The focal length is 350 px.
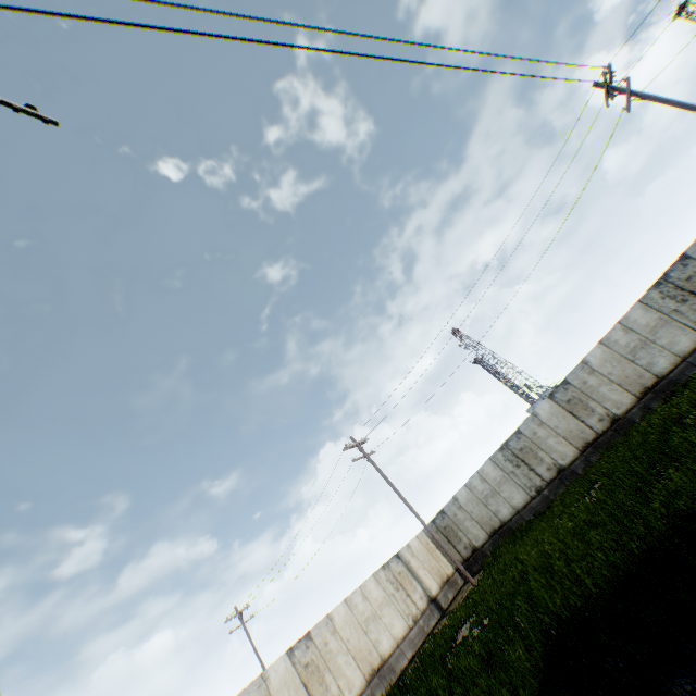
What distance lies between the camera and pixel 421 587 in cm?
1955

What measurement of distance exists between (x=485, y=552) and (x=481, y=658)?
1367cm

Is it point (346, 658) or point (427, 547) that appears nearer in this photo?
point (346, 658)

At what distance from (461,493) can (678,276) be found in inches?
614

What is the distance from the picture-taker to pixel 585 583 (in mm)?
7047

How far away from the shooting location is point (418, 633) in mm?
17250

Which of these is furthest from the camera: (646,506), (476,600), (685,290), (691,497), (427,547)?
(427,547)

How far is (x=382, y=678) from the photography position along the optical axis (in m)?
14.9

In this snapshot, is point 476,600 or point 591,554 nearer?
point 591,554

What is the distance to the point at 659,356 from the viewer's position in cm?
1585

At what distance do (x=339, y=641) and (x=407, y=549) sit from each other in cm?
723

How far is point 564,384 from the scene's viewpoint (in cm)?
1816

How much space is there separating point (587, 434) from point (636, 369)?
3.86m

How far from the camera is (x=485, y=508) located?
2067 cm

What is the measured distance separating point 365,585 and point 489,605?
25.7 feet

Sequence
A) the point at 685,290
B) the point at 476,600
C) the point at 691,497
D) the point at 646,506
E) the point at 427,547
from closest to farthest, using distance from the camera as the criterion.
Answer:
the point at 691,497, the point at 646,506, the point at 476,600, the point at 685,290, the point at 427,547

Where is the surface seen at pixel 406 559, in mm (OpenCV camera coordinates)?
(3451, 12546, 20641)

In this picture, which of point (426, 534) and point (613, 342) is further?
point (426, 534)

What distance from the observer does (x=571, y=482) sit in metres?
17.9

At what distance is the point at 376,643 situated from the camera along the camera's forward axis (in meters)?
15.9

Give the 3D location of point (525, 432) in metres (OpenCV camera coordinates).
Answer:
(9.87, 4.68, 19.31)

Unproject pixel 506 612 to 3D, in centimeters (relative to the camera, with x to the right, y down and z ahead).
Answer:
(412, 689, 905)

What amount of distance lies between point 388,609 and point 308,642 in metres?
4.80
